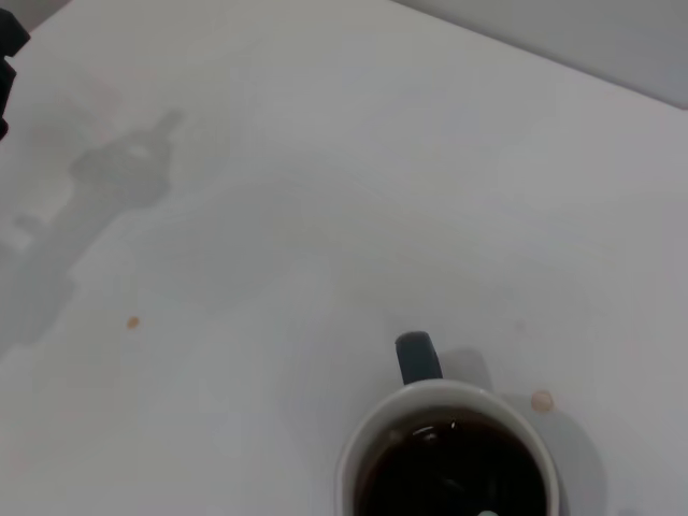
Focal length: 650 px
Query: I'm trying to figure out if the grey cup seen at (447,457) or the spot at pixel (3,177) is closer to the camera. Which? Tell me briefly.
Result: The grey cup seen at (447,457) is closest.
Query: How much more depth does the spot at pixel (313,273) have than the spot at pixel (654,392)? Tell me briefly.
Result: 3.1 inches behind.
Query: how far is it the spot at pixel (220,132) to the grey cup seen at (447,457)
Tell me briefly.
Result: Around 11.5 inches.
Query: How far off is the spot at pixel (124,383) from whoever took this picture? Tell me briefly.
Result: The spot at pixel (124,383) sits about 14.9 inches away.
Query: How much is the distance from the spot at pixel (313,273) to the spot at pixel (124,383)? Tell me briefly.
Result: It comes to 4.9 inches.
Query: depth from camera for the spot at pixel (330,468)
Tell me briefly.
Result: 12.8 inches.
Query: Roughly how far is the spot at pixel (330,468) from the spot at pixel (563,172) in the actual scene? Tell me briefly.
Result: About 8.4 inches, straight-line.
